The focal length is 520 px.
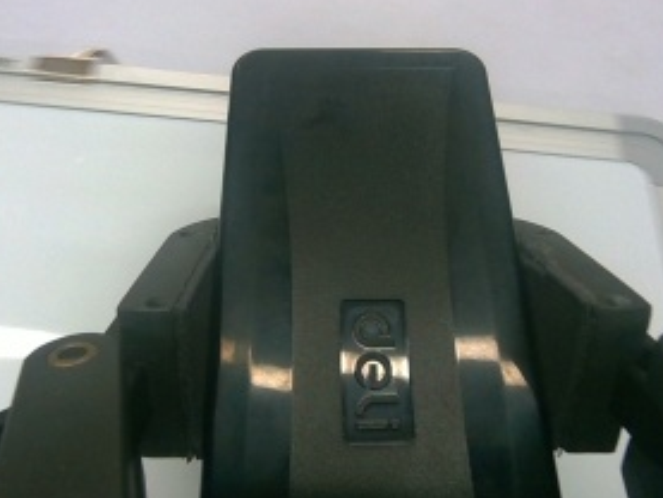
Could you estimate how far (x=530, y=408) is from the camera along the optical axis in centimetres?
7.1

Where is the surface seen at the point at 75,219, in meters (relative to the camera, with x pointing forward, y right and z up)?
(0.149, -0.074, 0.009)

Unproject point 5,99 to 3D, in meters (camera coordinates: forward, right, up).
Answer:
(0.163, -0.103, 0.047)

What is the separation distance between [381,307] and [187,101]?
121 mm

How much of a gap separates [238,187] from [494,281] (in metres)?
0.04

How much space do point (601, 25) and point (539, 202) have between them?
0.10 metres

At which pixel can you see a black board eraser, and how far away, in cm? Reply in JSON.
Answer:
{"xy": [360, 274], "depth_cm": 7.6}

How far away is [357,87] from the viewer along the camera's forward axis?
0.289 ft

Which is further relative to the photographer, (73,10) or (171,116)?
(73,10)

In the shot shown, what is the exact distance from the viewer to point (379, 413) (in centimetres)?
6.9

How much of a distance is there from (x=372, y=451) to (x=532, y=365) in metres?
0.03

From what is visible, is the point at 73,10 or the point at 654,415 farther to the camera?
the point at 73,10

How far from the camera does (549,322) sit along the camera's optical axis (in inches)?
3.01

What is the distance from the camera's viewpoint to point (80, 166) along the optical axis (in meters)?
0.16

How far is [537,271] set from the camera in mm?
79

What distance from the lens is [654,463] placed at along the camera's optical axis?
0.212 feet

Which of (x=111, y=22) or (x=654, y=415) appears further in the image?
(x=111, y=22)

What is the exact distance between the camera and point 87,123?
16.3 cm
